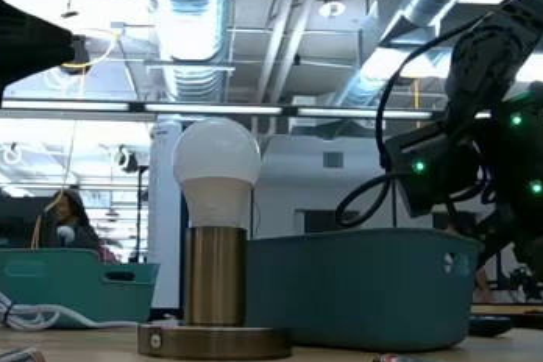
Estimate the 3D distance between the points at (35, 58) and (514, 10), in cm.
41.8
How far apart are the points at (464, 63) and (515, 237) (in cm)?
15.2
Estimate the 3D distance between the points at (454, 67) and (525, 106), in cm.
6.5
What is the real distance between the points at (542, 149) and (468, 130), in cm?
5.7
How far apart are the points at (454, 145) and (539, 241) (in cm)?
11.2
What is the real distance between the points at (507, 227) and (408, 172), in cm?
9.2
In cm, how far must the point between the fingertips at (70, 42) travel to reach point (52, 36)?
2.4
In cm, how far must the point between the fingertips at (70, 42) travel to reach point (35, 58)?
3.6
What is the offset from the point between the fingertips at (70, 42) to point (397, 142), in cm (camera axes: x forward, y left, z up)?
1.1, -29.4, -8.7
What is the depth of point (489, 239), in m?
0.42
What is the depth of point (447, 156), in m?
0.43
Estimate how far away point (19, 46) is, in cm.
42.1
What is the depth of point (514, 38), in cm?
42.3
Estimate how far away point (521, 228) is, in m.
0.42
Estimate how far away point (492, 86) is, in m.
0.43
